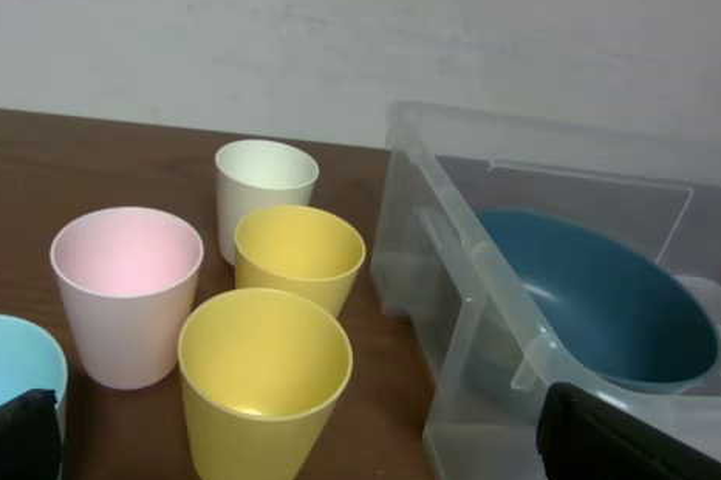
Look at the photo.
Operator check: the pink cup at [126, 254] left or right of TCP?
left

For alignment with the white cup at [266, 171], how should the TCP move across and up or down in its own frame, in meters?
0.018 m to the left; 0.055 m down

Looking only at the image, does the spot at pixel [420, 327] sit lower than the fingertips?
nope

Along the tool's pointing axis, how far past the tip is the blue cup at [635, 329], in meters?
about 0.202 m

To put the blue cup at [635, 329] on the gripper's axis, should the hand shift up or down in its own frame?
down

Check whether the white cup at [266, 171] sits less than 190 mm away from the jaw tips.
nope

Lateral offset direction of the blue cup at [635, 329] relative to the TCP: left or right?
right

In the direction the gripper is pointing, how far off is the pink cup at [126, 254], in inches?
about 7.4 in

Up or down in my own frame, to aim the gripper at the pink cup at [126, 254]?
down

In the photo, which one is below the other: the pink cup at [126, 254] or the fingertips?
the fingertips

